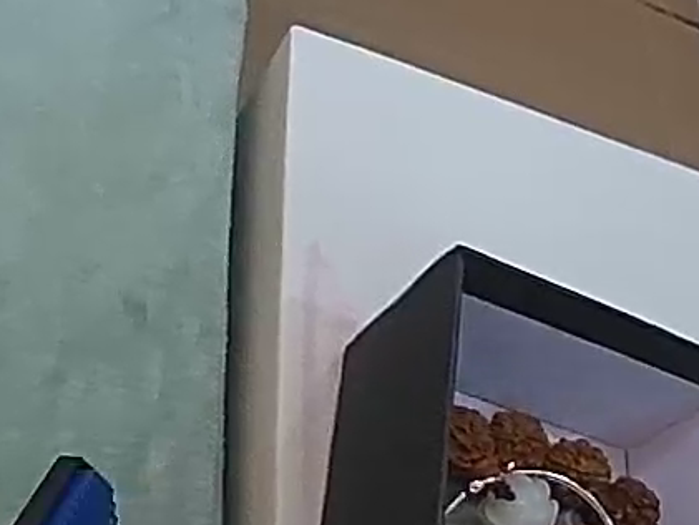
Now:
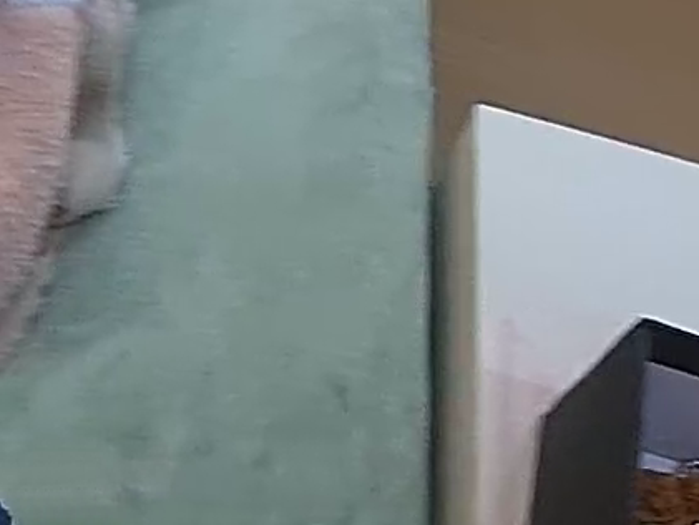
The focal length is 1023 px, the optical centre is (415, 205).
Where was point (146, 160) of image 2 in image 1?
out of view
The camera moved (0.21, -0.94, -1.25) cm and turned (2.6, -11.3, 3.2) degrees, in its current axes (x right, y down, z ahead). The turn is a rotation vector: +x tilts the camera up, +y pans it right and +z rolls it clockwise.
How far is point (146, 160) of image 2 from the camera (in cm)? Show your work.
Match in image 1: out of view, so can't triangulate
Depth by eye ≈ 30.7 cm
